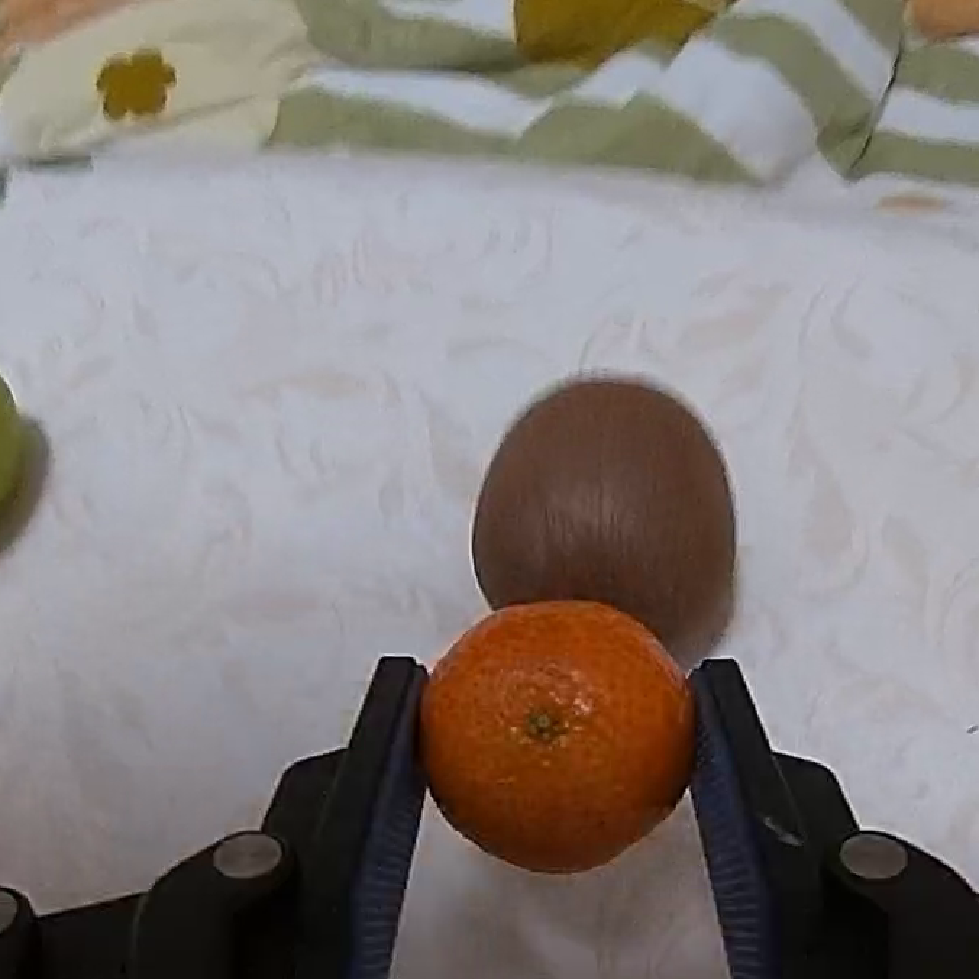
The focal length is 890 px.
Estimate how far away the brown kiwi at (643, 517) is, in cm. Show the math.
Actual size: about 5.1 cm
Edges: (488, 470), (735, 545)
Size in pixels = sqrt((735 - 488)^2 + (545 - 470)^2) = 258 px
Depth = focal length * actual size / size in pixels = 890 * 5.1 / 258 = 17.6 cm
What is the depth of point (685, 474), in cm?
17.1
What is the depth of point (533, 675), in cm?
10.7
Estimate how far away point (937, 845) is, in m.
0.162
